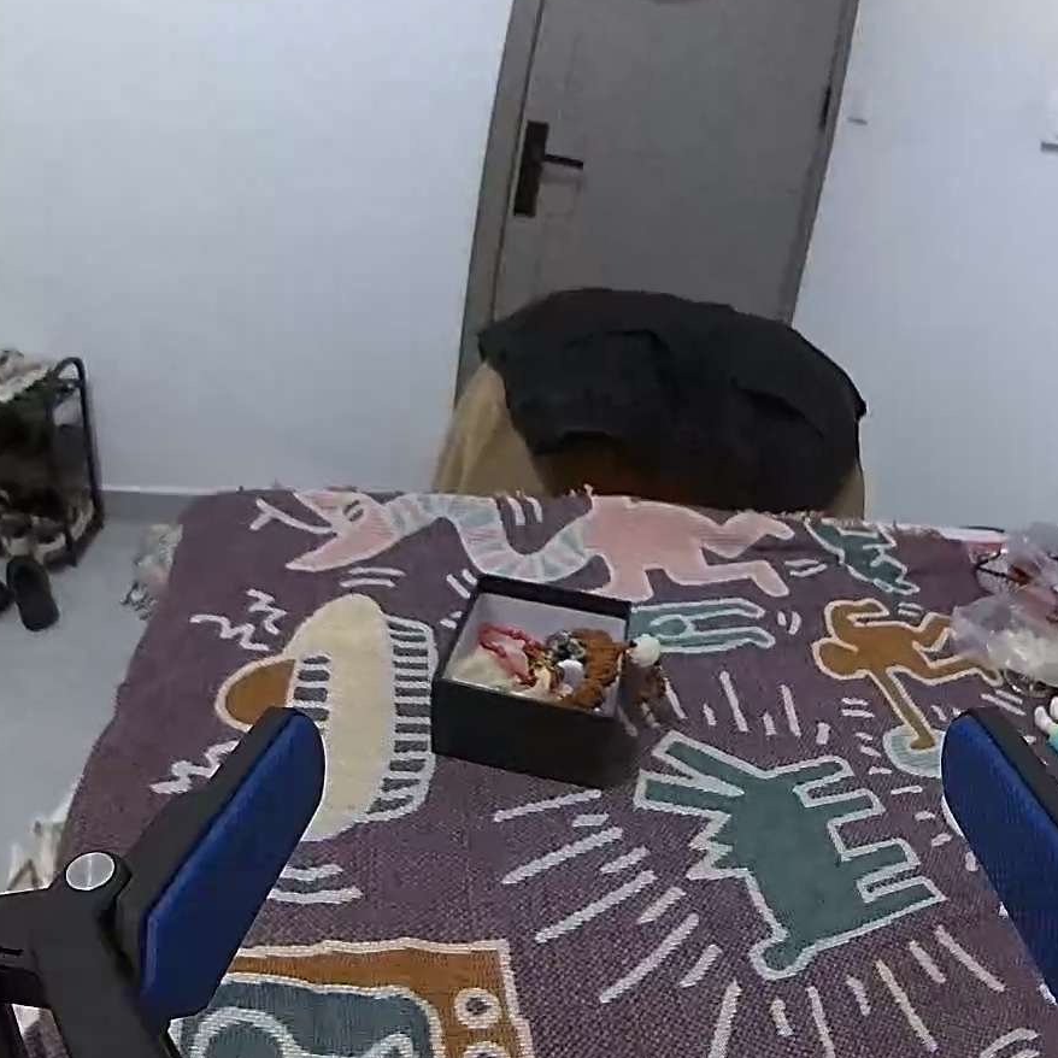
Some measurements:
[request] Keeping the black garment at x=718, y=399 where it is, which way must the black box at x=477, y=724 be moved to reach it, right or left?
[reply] right
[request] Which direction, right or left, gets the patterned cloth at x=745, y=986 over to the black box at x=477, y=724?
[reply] left
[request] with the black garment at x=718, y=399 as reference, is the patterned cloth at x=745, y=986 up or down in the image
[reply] down
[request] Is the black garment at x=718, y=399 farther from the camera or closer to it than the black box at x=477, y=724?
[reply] farther
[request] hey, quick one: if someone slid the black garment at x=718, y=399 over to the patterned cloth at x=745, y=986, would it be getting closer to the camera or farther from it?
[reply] closer
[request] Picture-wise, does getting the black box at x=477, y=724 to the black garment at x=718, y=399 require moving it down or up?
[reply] up
